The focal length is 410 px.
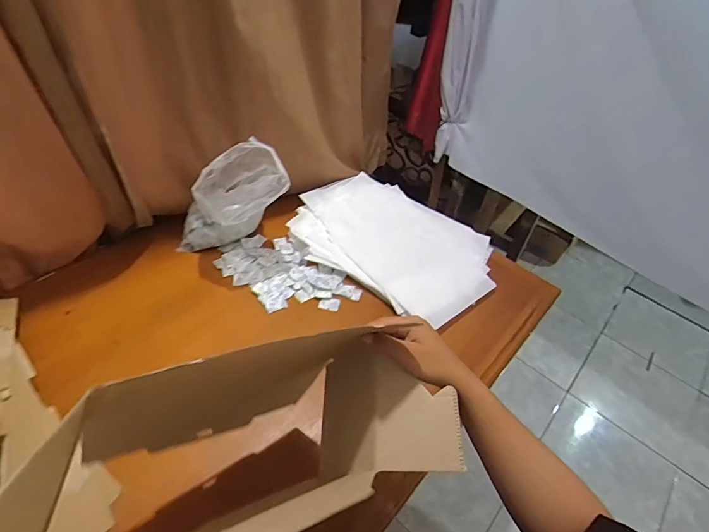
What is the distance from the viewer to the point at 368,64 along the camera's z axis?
1.096m

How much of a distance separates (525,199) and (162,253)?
3.201 ft

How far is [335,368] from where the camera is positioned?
0.526 m

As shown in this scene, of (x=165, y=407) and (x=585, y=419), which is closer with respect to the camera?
(x=165, y=407)

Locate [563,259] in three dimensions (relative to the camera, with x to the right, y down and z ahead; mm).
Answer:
(964, -31, 1912)

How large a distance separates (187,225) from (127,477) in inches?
19.34

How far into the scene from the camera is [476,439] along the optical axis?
43.6 centimetres

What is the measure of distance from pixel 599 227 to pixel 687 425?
86.7 centimetres

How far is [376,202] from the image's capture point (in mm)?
1043

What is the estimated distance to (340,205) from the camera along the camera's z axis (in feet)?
3.383

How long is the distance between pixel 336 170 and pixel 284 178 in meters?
0.313

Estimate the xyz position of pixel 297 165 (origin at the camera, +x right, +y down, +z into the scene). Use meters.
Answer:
(-0.131, -0.230, 0.950)

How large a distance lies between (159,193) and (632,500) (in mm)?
1551

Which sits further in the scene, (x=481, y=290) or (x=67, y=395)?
(x=481, y=290)

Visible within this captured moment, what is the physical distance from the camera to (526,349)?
1.641m

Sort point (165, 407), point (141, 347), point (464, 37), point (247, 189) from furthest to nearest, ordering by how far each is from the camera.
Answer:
point (464, 37) > point (247, 189) > point (141, 347) > point (165, 407)

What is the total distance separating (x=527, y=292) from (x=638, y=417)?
3.085 ft

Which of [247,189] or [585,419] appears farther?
[585,419]

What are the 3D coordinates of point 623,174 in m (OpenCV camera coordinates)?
(0.506, -0.173, 0.780)

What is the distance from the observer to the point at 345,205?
1033mm

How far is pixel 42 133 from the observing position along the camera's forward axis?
647 mm

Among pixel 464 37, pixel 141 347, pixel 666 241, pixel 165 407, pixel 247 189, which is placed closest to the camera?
pixel 165 407

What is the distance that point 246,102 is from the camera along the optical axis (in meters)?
0.805
